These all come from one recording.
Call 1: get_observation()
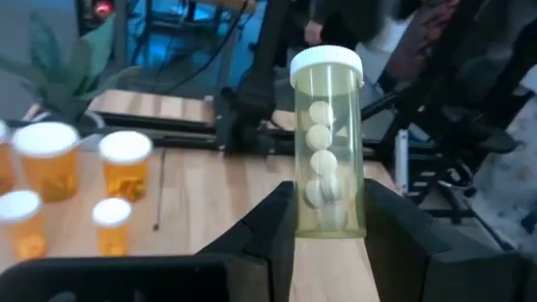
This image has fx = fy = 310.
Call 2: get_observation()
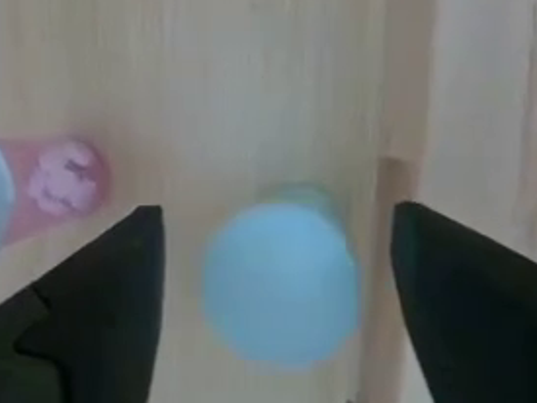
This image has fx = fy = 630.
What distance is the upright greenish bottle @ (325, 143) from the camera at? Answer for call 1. 3.9 inches or so.
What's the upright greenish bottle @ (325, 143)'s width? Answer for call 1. Around 0.9 inches across.
